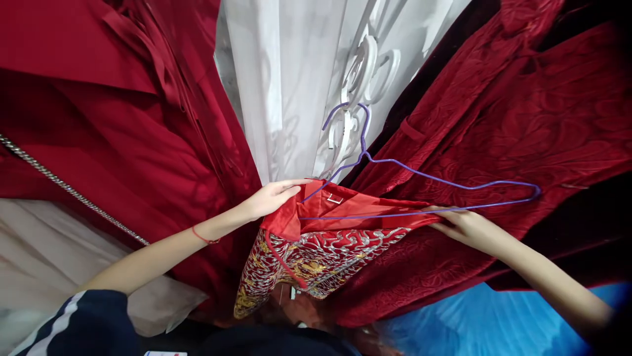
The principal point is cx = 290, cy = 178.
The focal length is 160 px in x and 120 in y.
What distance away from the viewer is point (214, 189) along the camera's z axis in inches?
15.94

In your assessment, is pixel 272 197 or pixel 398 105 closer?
pixel 272 197

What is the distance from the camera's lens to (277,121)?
0.529 meters

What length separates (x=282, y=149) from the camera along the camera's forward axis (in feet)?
2.130

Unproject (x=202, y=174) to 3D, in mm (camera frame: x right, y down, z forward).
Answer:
(-198, -13, 351)

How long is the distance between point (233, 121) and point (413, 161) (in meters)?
0.437

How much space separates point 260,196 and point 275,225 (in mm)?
63

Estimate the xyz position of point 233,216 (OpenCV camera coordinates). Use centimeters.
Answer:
(-8.0, 7.1, 21.9)

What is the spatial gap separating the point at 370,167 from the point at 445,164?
7.76 inches

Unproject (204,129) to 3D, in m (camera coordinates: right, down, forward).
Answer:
(-0.179, -0.134, 0.324)

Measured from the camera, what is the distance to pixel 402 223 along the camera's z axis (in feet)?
0.977

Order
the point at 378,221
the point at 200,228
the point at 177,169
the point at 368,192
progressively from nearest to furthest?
the point at 200,228 < the point at 177,169 < the point at 378,221 < the point at 368,192

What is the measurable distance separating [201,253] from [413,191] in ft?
2.381

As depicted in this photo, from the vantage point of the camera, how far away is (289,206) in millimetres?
254

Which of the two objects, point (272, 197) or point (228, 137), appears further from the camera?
point (228, 137)

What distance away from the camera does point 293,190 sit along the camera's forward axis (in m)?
0.270

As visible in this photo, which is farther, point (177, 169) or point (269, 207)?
point (177, 169)

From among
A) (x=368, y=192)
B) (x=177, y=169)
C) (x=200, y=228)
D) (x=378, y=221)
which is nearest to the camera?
(x=200, y=228)

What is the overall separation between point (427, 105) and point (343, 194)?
30.1 cm

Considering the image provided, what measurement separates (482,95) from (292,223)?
1.212 feet

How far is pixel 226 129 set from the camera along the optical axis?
1.275ft

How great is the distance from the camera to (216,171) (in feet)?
1.255

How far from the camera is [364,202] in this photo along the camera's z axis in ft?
1.101
